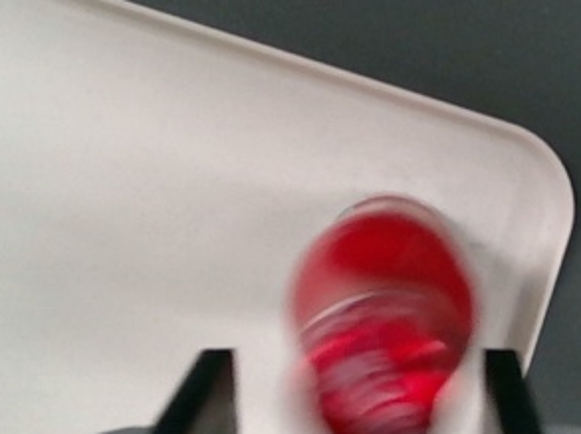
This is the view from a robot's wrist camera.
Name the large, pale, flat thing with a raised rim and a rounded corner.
a white tray

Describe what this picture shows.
A blurry, shiny red object, partly see-through, is between the dark fingers of a gripper above a white tray on a dark surface.

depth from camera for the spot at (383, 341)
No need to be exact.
Approximately 17cm.

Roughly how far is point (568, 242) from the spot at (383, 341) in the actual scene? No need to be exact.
Best guess: 18cm.

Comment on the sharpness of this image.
The image is blurry, especially around the item near the bottom.

